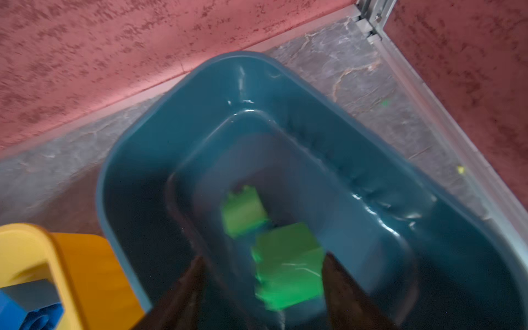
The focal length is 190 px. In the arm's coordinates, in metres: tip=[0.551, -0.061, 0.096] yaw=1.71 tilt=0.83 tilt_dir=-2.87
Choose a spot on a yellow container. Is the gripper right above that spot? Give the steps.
Yellow container: at (70, 259)
Going straight down, the gripper lands at: (270, 252)
Offset right in the picture ≈ -0.132 m
Offset up in the picture ≈ -0.001 m
Picture right, in the arm's axes = (cos(yaw), sin(yaw)) = (cos(1.71), sin(1.71)) = (-0.139, 0.990)
Picture up, in the arm's axes = (-sin(yaw), cos(yaw)) = (-0.990, -0.139)
Move = offset right × picture right + offset up × picture up = -0.132 × (-0.139, 0.990) + (-0.001) × (-0.990, -0.139) = (0.019, -0.131) m
Target = tip + move = (0.551, -0.061) + (0.019, -0.131) = (0.570, -0.192) m
Length of the move = √(0.019² + (-0.131)²) = 0.132 m
Lined up (within 0.02 m)? 0.132 ≥ 0.02, so no
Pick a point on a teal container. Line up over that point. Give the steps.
Teal container: at (242, 125)
Going straight down, the gripper lands at: (270, 252)
Offset right in the picture ≈ -0.026 m
Offset up in the picture ≈ 0.116 m
Picture right, in the arm's axes = (cos(yaw), sin(yaw)) = (cos(1.71), sin(1.71)) = (-0.139, 0.990)
Picture up, in the arm's axes = (-sin(yaw), cos(yaw)) = (-0.990, -0.139)
Move = offset right × picture right + offset up × picture up = -0.026 × (-0.139, 0.990) + 0.116 × (-0.990, -0.139) = (-0.111, -0.042) m
Target = tip + move = (0.551, -0.061) + (-0.111, -0.042) = (0.440, -0.103) m
Length of the move = √((-0.111)² + (-0.042)²) = 0.119 m
Lined up before the move (within 0.02 m)? 0.119 ≥ 0.02, so no
